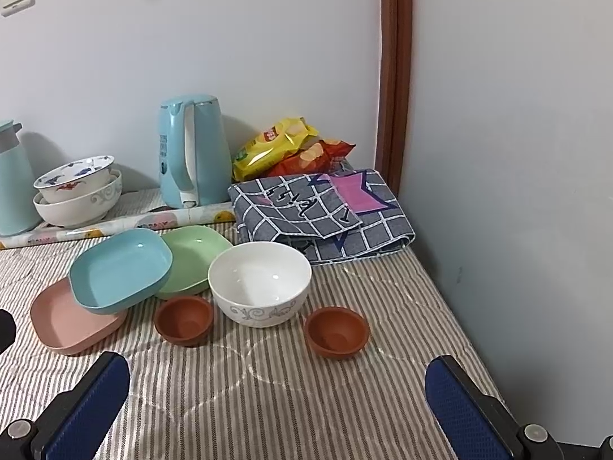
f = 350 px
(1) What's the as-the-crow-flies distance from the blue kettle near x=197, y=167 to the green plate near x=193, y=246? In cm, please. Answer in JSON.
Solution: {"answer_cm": 14.9}
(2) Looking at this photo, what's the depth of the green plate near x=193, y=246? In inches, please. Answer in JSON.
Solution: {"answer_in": 21.3}
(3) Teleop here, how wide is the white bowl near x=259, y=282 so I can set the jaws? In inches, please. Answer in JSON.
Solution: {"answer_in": 4.6}
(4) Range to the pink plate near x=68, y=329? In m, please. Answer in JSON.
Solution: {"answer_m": 0.405}
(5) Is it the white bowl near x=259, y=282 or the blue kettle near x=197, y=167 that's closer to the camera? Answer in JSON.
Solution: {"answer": "white bowl"}
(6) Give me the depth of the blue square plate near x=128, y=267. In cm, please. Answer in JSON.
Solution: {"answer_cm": 45.1}
